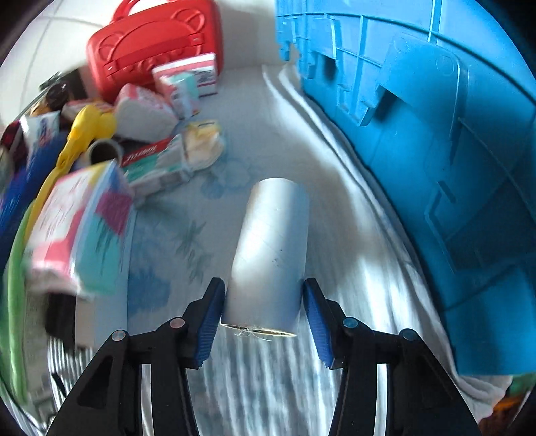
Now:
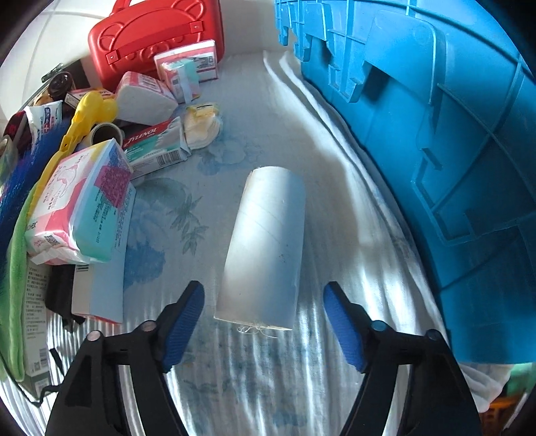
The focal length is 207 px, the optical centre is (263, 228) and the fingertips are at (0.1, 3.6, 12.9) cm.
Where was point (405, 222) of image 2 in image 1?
[413, 249]
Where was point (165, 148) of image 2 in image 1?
[167, 168]
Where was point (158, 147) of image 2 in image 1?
[159, 167]
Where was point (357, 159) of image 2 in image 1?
[364, 183]
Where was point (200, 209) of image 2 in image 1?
[205, 235]
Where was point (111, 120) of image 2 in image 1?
[110, 137]
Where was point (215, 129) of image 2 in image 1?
[219, 149]
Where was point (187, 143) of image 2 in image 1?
[189, 163]
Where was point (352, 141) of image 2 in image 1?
[357, 162]
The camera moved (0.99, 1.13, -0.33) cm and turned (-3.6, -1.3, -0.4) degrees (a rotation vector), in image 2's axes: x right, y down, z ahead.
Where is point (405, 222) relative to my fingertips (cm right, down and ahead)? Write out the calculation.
Same point in image 1: (413, 249)
Lens distortion: too large to triangulate
Estimated depth ≈ 15.2 cm
Right of the camera ≈ 12.5 cm
Down from the camera ≈ -0.5 cm
Offset = (right, down, depth) - fingertips = (12.5, -0.5, 15.2) - (0.1, 3.6, 12.9) = (12.4, -4.1, 2.3) cm
If I closed now, would that point be between the fingertips? no
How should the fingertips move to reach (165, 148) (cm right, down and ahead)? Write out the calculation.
Same point in image 1: (167, 168)
Lens distortion: too large to triangulate
Estimated depth ≈ 18.9 cm
Right of the camera ≈ -10.3 cm
Down from the camera ≈ -8.5 cm
Offset = (right, down, depth) - fingertips = (-10.3, -8.5, 18.9) - (0.1, 3.6, 12.9) = (-10.4, -12.1, 6.0) cm
If I closed now, would that point be between the fingertips? no
